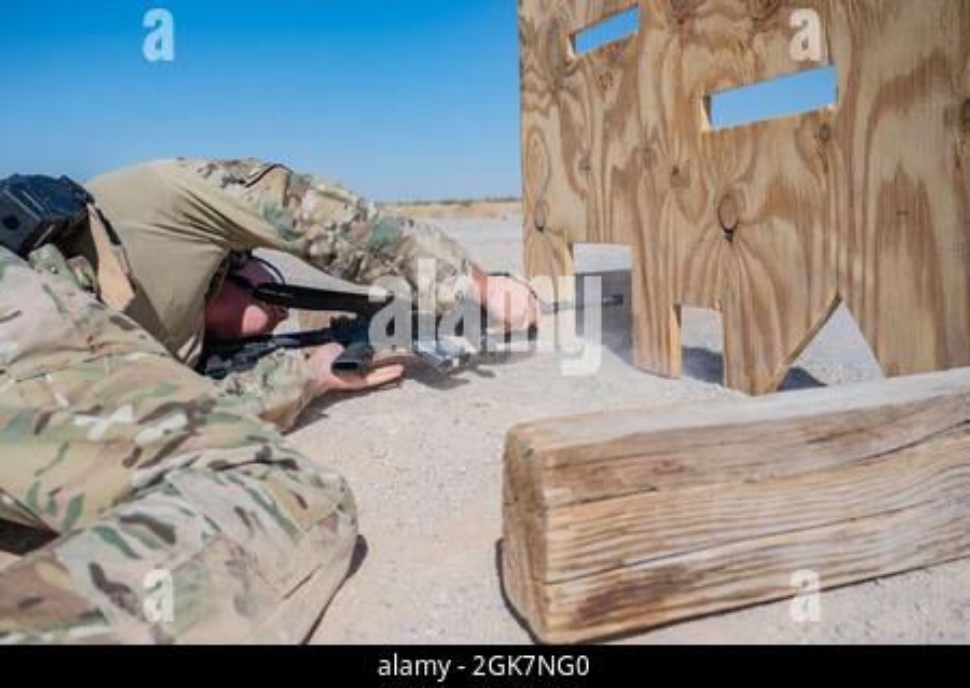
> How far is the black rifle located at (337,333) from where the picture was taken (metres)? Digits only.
2.830
